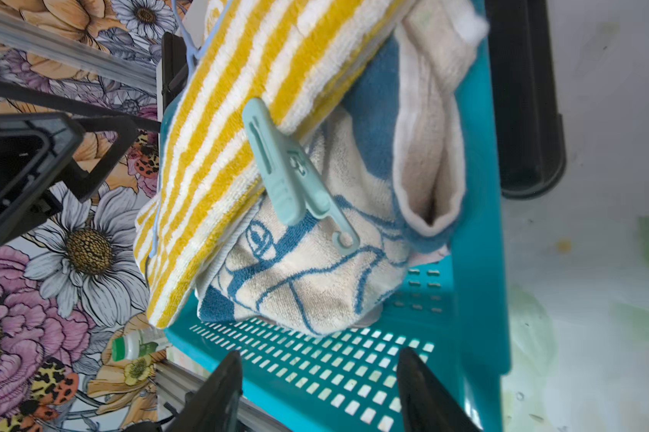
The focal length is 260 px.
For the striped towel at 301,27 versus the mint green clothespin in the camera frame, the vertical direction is up.
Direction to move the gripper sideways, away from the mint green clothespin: right.
